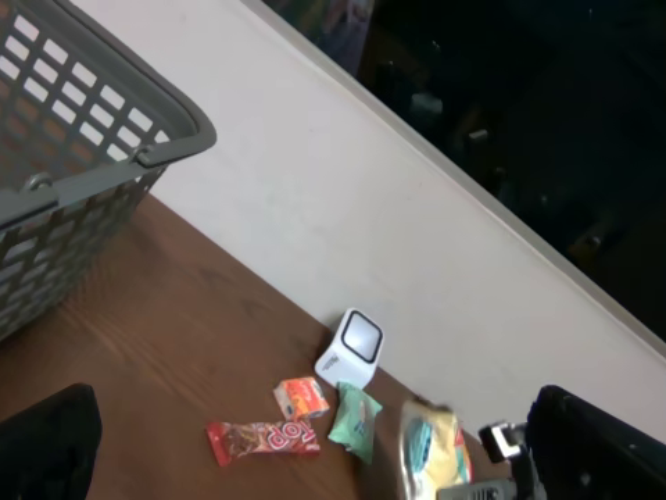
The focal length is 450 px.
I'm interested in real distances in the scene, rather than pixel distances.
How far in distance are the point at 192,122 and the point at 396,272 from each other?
49.5 cm

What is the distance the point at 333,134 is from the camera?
0.751m

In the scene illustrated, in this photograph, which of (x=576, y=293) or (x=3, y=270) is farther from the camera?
(x=576, y=293)

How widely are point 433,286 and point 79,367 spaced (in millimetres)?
582

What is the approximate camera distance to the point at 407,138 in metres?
0.753

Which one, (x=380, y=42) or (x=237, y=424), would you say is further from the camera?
(x=380, y=42)

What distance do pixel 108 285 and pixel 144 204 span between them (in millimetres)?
231

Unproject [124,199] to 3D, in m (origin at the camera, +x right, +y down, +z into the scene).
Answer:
(-0.177, -0.043, 0.372)

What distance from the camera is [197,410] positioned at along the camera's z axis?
1.727ft

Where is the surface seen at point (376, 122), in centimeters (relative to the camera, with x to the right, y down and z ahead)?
(7.0, -20.7, 74.1)

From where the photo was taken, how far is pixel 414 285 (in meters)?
0.829

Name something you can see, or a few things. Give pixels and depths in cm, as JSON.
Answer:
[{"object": "bag", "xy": [432, 447], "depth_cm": 50.8}, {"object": "scanner", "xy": [358, 345], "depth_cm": 75.6}]

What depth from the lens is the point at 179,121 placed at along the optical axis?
1.434 feet

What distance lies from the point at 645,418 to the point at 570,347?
0.219 m

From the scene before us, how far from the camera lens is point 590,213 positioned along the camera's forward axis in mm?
817

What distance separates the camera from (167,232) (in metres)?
0.750

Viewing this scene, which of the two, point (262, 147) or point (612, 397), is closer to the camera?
point (262, 147)

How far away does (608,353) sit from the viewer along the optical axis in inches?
33.28
